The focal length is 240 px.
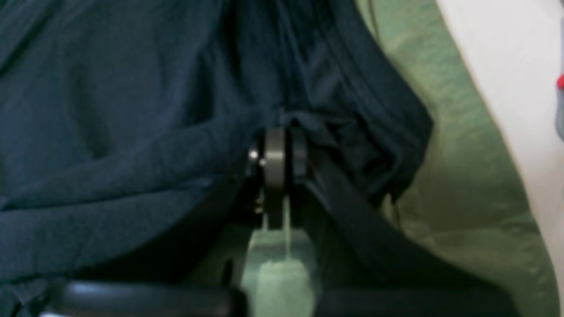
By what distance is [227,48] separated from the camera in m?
0.151

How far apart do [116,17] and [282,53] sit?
5.57 inches

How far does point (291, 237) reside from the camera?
12.1 cm

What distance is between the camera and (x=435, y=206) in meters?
0.117

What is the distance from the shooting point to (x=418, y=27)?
0.449 ft

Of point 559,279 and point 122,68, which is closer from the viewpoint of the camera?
point 559,279

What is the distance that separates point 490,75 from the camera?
12.4 cm

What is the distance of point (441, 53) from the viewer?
0.430 feet

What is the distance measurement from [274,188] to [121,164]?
0.107 metres

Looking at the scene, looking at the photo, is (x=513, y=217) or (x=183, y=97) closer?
(x=513, y=217)

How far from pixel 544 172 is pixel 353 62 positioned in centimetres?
10.4

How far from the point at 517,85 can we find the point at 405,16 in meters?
0.069

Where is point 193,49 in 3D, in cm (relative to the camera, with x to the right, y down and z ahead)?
(-5.7, -7.0, 15.5)

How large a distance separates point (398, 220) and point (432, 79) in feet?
0.254

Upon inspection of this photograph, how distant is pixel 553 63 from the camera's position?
0.119 meters

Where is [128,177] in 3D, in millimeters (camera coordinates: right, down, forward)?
(-90, 11, 141)

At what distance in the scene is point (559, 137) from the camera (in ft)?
0.367

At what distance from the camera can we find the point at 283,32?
0.471 ft

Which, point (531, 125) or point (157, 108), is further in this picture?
point (157, 108)

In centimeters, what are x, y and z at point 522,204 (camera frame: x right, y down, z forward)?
(11.0, 2.1, 10.9)

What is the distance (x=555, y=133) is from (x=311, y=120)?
116 mm
